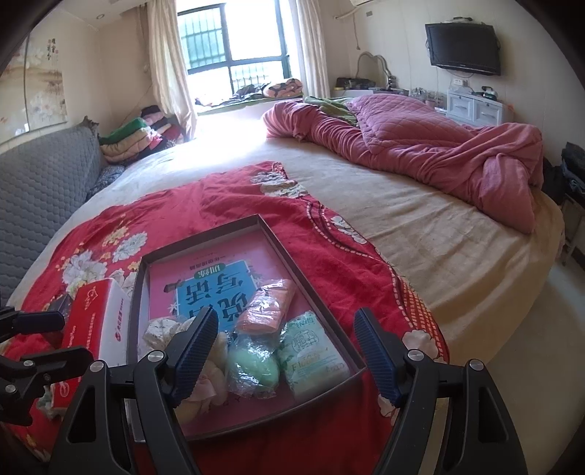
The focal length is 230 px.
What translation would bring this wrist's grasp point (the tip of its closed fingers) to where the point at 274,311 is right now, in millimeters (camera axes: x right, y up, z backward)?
(-15, -23, -85)

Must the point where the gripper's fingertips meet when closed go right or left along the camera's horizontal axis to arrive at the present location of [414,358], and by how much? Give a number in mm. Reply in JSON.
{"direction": "right", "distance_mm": 46}

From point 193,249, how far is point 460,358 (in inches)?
16.73

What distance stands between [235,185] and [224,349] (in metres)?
0.502

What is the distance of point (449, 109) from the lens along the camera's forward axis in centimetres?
124.2

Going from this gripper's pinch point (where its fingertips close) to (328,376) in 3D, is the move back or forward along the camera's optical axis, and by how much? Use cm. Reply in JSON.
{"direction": "forward", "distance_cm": 3.6}

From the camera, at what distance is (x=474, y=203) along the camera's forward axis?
380mm

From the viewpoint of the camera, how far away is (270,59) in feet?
8.685

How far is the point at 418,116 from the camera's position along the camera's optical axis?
56.5cm

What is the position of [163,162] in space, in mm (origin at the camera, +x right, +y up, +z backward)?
(-733, 517, -1116)

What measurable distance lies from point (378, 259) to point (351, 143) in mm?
506

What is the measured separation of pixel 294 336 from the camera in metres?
0.197

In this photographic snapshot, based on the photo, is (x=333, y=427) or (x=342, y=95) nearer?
(x=333, y=427)

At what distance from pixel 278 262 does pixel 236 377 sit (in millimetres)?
187

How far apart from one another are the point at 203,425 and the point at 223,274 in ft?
0.697

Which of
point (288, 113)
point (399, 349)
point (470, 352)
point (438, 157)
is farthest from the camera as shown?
point (288, 113)

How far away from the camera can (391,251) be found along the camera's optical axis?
0.314 meters

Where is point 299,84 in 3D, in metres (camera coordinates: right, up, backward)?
(0.155, 2.259, -2.473)

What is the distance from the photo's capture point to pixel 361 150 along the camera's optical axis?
60.4cm

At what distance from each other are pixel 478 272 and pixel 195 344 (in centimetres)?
36.3

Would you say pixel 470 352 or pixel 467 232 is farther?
pixel 467 232

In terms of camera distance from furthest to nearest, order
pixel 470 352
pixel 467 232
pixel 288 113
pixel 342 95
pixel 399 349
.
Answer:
pixel 342 95
pixel 288 113
pixel 467 232
pixel 470 352
pixel 399 349

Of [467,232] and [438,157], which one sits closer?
[467,232]

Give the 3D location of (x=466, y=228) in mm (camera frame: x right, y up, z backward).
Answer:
(334, 42, -326)

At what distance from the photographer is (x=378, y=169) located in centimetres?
57.7

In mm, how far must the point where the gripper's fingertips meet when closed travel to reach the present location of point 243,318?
94

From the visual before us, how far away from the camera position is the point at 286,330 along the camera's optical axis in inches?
8.04
